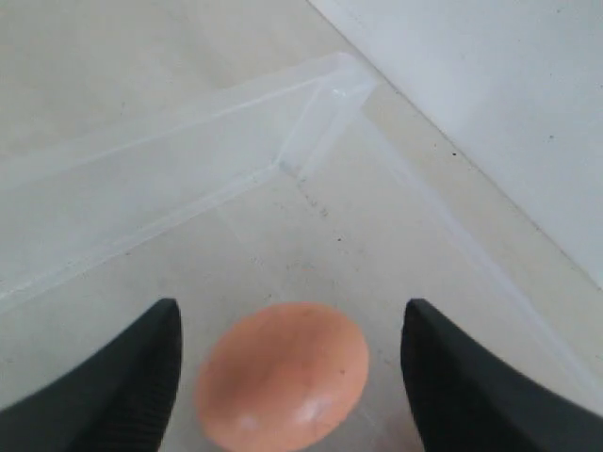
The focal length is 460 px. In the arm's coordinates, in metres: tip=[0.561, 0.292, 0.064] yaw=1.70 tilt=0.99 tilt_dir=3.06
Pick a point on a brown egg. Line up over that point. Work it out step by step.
Brown egg: pixel (284, 372)
Where the gripper would land: (269, 359)
Offset right in the picture ~ 0.005 m
Offset up in the picture ~ -0.004 m
Picture right, in the arm's axes = (cos(yaw), sin(yaw)) = (cos(1.70), sin(1.70)) = (-0.129, 0.992)
Picture up, in the arm's axes = (-sin(yaw), cos(yaw)) = (-0.992, -0.129)
Move = offset right * picture right + offset up * picture up = 0.005 * (-0.129, 0.992) + (-0.004) * (-0.992, -0.129) = (0.003, 0.005) m
Goal = tip + move = (0.561, 0.292) + (0.003, 0.005) = (0.564, 0.297) m
Distance to move = sqrt(0.003**2 + 0.005**2) = 0.006 m
Already lined up (within 0.02 m)? 0.006 < 0.02, so yes
